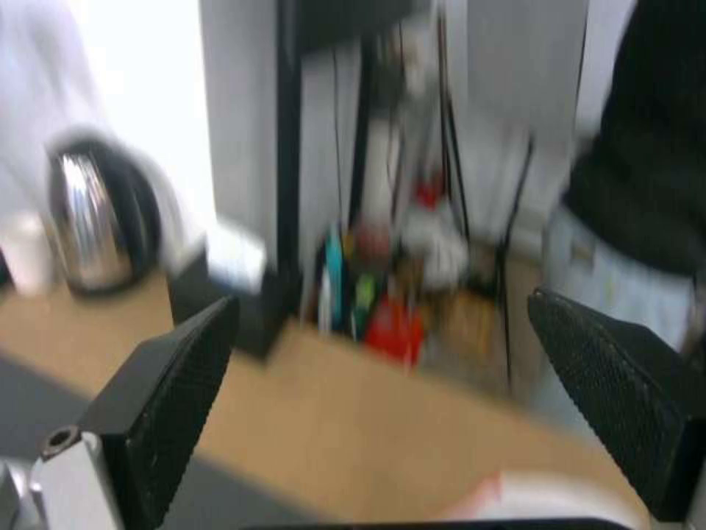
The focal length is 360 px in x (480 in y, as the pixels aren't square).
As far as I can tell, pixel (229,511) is 19.5 inches from the camera.
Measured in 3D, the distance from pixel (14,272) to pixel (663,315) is 51.8 inches.
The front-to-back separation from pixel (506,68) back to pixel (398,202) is 20.7 inches.
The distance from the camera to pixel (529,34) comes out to 47.5 inches.
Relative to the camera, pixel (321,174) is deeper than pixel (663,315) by 14.5 inches.
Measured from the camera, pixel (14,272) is 27.7 inches away.
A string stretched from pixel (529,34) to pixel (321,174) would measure 31.8 inches.
